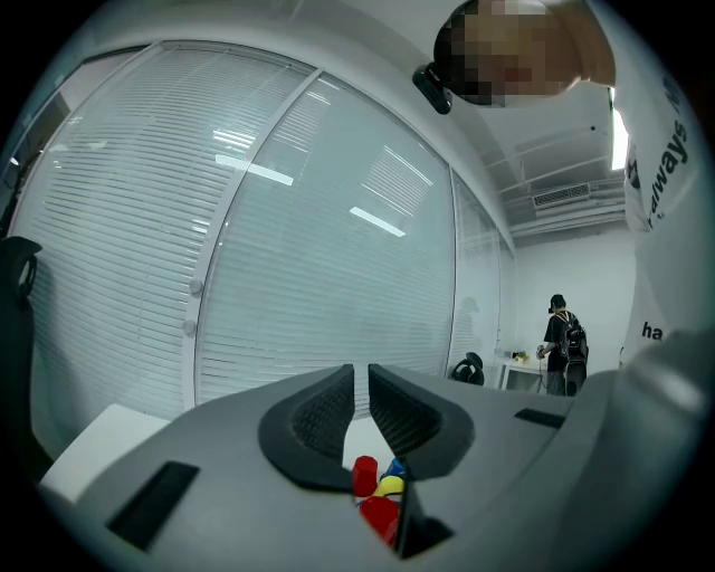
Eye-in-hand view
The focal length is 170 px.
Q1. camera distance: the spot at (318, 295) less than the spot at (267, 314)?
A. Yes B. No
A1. B. No

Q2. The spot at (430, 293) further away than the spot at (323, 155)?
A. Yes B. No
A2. A. Yes

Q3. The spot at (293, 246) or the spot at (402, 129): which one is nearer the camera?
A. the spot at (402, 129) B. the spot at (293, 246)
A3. B. the spot at (293, 246)

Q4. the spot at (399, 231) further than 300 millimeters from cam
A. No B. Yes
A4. B. Yes

